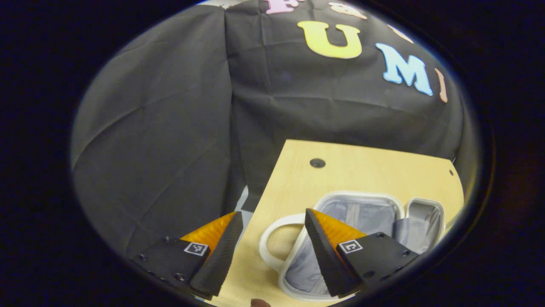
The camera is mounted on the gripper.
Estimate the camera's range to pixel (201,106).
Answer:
Roughly 23.9in.
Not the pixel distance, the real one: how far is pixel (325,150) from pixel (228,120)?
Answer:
roughly 25.8in
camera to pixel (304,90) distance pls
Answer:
It's 27.2in away.
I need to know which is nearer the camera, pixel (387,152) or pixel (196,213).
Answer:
Looks like pixel (387,152).
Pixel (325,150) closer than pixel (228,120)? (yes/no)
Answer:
Yes.
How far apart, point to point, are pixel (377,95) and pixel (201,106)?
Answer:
It's about 38.4in.
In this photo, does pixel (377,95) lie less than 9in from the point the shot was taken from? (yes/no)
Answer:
No.
